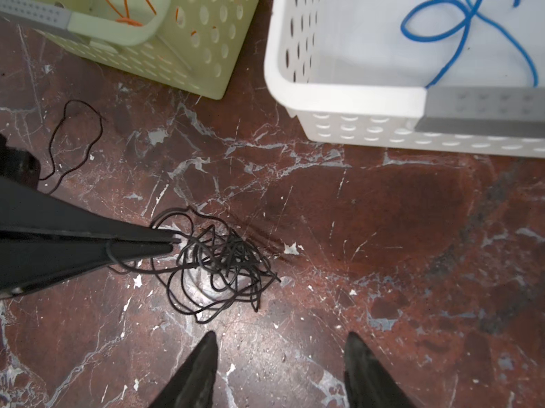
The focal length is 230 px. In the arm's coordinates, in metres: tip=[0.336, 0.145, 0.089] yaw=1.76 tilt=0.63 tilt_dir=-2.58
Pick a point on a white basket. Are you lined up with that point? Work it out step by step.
White basket: pixel (354, 75)
Spot straight below the gripper: (304, 294)
Error right in the image ≈ 0.041 m
Error up in the image ≈ 0.151 m
Image right, in the arm's axes = (cos(yaw), sin(yaw)) = (cos(1.76), sin(1.76)) = (-0.188, 0.982)
Image up, in the arm's axes = (-sin(yaw), cos(yaw)) = (-0.982, -0.188)
Move = error right × image right + error up × image up = 0.041 × (-0.188, 0.982) + 0.151 × (-0.982, -0.188) = (-0.156, 0.012) m
New position = tip + move = (0.336, 0.145) + (-0.156, 0.012) = (0.180, 0.157) m
Distance to move = √((-0.156)² + 0.012²) = 0.156 m
Lined up (within 0.02 m)? 0.156 ≥ 0.02, so no
